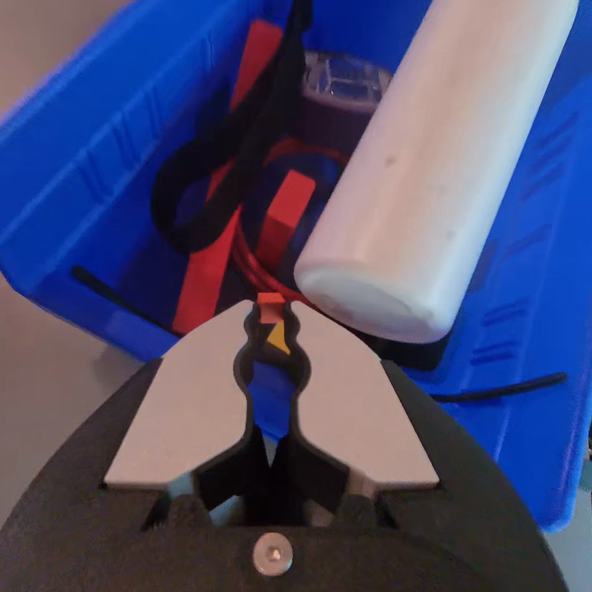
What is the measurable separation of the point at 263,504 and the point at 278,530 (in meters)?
0.084

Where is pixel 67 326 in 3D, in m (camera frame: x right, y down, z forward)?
(-0.131, 0.018, 0.178)

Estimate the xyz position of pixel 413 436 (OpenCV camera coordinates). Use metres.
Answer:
(0.026, 0.031, 0.072)

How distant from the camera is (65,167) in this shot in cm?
12.5

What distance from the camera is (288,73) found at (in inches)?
7.46

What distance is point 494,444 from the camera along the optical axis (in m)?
0.131

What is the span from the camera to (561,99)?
0.809 feet

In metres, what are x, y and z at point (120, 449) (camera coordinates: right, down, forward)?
(-0.037, 0.032, 0.064)

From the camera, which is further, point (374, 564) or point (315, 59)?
point (315, 59)

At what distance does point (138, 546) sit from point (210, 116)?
0.713 feet

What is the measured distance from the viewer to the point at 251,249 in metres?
0.221

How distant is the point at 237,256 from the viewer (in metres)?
0.203

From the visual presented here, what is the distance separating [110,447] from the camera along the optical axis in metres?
0.064

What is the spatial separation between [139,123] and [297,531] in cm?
17.1

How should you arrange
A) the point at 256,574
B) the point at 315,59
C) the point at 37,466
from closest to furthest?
1. the point at 256,574
2. the point at 37,466
3. the point at 315,59

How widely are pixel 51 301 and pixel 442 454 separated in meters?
0.152

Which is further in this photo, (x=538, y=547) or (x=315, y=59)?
(x=315, y=59)

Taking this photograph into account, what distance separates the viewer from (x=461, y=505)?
59 millimetres

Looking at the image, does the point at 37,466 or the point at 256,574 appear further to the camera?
the point at 37,466

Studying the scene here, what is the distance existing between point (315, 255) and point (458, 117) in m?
0.078

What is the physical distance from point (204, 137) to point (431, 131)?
0.338 feet

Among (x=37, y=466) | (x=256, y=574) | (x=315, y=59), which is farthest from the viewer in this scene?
(x=315, y=59)

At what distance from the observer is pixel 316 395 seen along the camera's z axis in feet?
0.268
